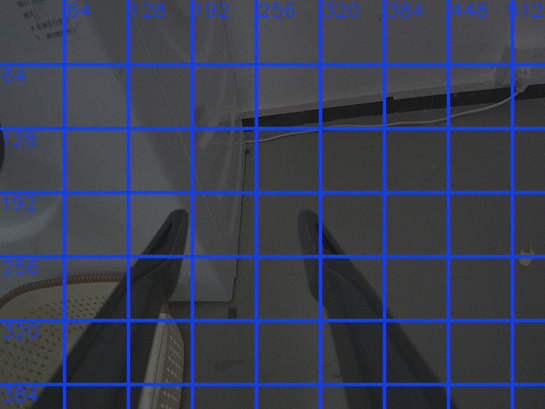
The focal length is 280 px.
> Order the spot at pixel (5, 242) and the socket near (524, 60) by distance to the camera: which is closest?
The spot at pixel (5, 242).
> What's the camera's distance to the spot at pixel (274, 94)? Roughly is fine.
Approximately 74 cm.
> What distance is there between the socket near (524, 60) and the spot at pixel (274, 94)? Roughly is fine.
Approximately 58 cm.
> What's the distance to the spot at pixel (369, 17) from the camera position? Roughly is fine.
Approximately 63 cm.
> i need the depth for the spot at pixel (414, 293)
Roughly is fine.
Approximately 49 cm.
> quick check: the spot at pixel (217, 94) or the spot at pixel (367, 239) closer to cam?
The spot at pixel (217, 94).
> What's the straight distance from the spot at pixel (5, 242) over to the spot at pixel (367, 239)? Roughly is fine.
Approximately 59 cm.
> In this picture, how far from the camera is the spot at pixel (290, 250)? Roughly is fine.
Approximately 56 cm.
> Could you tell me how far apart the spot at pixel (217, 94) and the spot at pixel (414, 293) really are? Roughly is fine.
Approximately 48 cm.
